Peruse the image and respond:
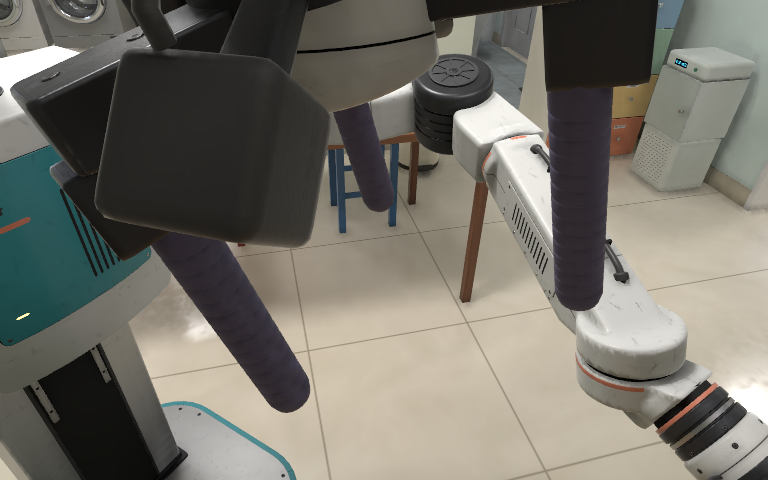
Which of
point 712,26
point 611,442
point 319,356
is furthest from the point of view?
point 712,26

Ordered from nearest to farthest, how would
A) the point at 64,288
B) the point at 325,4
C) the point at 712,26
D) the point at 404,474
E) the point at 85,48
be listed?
the point at 325,4
the point at 64,288
the point at 404,474
the point at 712,26
the point at 85,48

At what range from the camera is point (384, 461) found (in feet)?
4.774

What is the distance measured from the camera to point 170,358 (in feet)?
5.719

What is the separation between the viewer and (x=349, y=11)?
0.112 meters

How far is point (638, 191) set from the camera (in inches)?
106.85

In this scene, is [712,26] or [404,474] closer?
[404,474]

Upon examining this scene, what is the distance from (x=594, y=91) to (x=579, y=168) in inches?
0.93

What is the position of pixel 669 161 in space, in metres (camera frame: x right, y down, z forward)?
(1.467, -0.403, 2.597)

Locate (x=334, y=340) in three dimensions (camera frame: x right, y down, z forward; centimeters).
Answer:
(-17.9, 36.2, 182.3)

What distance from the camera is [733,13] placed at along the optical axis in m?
2.517

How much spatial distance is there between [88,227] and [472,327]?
59.65 inches

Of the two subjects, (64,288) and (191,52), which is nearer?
(191,52)

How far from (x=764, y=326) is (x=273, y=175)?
2.382 meters

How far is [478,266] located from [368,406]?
2.764 ft

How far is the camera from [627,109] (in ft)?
9.370

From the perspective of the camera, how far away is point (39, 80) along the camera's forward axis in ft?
0.350

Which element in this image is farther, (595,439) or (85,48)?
(85,48)

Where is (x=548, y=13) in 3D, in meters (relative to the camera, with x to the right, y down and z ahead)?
(0.039, -0.053, 0.119)

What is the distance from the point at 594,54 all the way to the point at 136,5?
10.3 centimetres

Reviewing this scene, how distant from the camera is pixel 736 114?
257.4cm

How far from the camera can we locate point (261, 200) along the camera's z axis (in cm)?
6.4

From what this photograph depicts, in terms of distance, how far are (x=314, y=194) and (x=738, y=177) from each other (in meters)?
3.145
